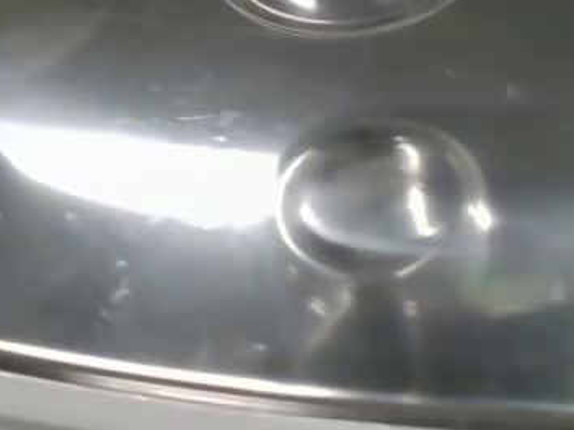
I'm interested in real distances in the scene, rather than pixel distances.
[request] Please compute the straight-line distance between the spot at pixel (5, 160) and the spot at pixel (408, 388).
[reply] 9 cm or so.
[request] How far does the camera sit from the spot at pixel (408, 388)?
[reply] Looks like 16 cm.
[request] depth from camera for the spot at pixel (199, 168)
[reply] About 19 cm from the camera.
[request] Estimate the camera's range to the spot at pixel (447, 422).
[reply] It's about 16 cm away.
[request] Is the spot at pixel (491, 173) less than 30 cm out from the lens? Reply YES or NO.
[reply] YES
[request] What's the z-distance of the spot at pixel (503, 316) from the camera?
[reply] Depth: 16 cm.
